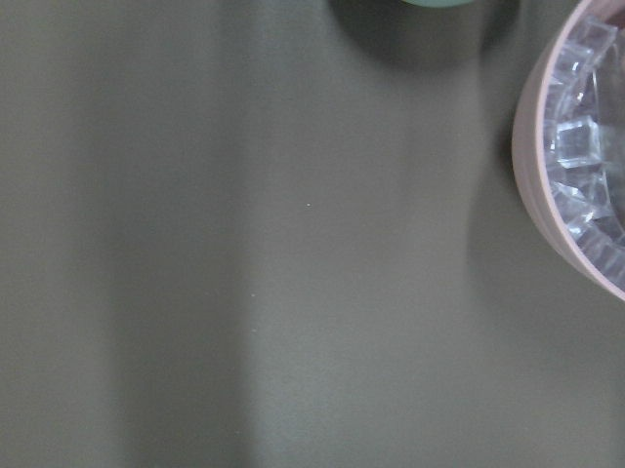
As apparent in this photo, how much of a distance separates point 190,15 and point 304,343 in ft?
0.792

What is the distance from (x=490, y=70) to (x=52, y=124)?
0.306m

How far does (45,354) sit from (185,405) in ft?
0.343

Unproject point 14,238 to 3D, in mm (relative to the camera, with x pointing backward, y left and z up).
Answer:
(-313, 208, -4)

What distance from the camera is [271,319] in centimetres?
32.1

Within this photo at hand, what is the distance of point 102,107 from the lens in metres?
0.310

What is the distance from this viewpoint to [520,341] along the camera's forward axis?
1.076ft

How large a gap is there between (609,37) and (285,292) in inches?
10.14

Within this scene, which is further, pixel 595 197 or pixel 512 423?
pixel 512 423

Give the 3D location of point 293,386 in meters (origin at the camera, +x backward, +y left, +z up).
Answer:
(-0.324, 0.015, -0.111)

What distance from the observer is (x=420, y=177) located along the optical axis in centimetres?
31.9

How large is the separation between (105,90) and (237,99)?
90 millimetres

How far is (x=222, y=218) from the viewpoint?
0.316 meters

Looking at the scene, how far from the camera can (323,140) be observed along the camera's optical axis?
0.316 m

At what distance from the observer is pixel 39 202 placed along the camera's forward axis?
312 millimetres

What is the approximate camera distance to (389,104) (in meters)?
0.316

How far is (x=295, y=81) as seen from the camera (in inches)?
12.31

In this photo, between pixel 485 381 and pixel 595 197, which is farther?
pixel 485 381

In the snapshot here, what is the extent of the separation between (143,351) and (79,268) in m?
0.073

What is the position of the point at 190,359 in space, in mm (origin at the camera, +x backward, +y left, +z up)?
(-321, 87, -90)

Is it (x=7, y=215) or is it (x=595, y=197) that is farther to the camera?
(x=7, y=215)
